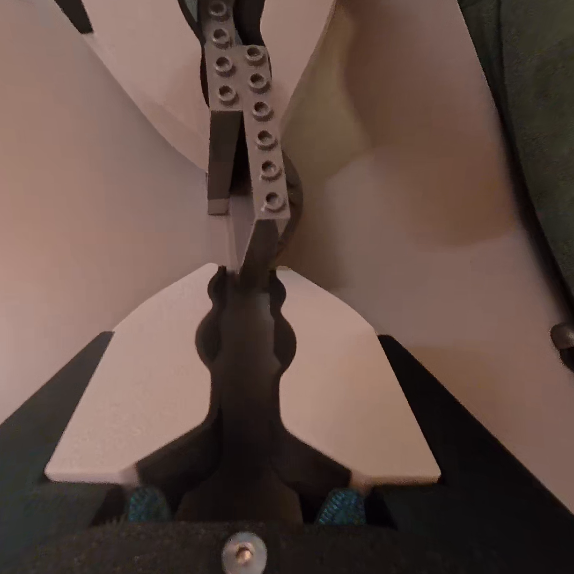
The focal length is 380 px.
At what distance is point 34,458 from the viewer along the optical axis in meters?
0.059

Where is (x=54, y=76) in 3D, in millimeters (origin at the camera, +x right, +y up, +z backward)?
(-96, 87, -149)

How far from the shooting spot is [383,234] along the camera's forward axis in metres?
0.167

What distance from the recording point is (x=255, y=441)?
0.135m

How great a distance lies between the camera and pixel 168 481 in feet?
0.213

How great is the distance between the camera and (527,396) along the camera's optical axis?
6.48 inches

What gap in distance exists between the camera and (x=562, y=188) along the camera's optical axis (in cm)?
16.0

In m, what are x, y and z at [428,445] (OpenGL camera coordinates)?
(0.025, -0.029, -0.070)

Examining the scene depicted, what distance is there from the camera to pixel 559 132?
16.2 centimetres

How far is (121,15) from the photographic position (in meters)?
0.084

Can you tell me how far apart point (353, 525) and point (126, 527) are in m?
0.031

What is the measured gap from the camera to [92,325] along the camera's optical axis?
0.130 m

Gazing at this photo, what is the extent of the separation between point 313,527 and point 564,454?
0.156 meters

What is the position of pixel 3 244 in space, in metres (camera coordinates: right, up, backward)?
(-0.105, 0.016, -0.129)

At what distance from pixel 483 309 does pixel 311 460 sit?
0.428 ft

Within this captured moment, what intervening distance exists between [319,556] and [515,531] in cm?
3.1
